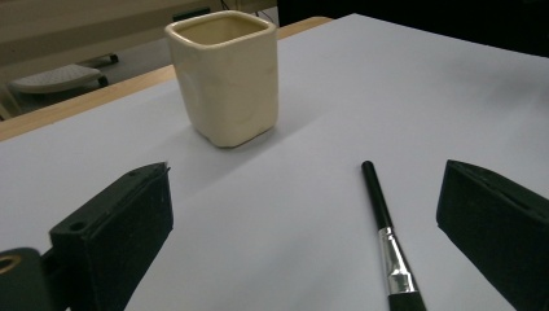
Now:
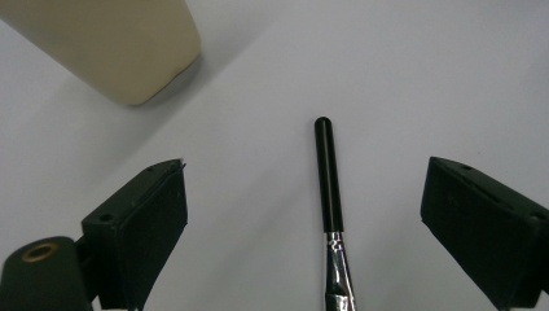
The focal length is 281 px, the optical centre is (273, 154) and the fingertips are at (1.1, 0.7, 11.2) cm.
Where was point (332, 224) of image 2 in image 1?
[386, 222]
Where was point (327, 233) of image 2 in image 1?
[382, 229]
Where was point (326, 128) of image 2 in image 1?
[370, 167]
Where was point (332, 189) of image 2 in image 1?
[381, 200]
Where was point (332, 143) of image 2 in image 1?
[376, 174]
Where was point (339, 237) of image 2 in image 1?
[392, 233]
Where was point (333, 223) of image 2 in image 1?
[387, 221]
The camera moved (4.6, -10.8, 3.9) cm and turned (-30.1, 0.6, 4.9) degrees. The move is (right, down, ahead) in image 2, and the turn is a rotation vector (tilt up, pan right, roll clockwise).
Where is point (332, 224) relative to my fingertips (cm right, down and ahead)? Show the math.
Same point in image 1: (386, 222)
Lens distortion: small
Corrected for the turn = (386, 222) rotated by (30.1, -0.6, -4.9) degrees = (384, 61)
Parallax in y = 61 − 224 = -163 px
Pixels from centre = 61 − 154 = -93 px
Depth = (focal length × move down − pixels from centre × move ahead) / parallax = (281 × (-10.8) − (-93) × 3.9) / (-163) = (-3034.8 − (-362.7)) / (-163) = -2672.1 / (-163) = 16.4 cm
Right of the camera = (x − centre x) × depth / focal length = (332 − 273) × 16.4 / 281 = 3.4 cm
Down from the camera = (y − centre y) × depth / focal length = (224 − 154) × 16.4 / 281 = 4.1 cm
From the fingertips = (right, down, depth) − fingertips = (3.4, 4.1, 16.4) − (1.1, 0.7, 11.2) = (2.3, 3.4, 5.2) cm
Between the fingers? no
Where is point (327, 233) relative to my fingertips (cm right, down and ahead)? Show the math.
Same point in image 1: (382, 229)
Lens distortion: small
Corrected for the turn = (382, 229) rotated by (30.1, -0.6, -4.9) degrees = (379, 68)
Parallax in y = 68 − 233 = -165 px
Pixels from centre = 68 − 154 = -86 px
Depth = (focal length × move down − pixels from centre × move ahead) / parallax = (281 × (-10.8) − (-86) × 3.9) / (-165) = (-3034.8 − (-335.4)) / (-165) = -2699.4 / (-165) = 16.4 cm
Right of the camera = (x − centre x) × depth / focal length = (327 − 273) × 16.4 / 281 = 3.2 cm
Down from the camera = (y − centre y) × depth / focal length = (233 − 154) × 16.4 / 281 = 4.6 cm
From the fingertips = (right, down, depth) − fingertips = (3.2, 4.6, 16.4) − (1.1, 0.7, 11.2) = (2.1, 3.9, 5.2) cm
Between the fingers? no
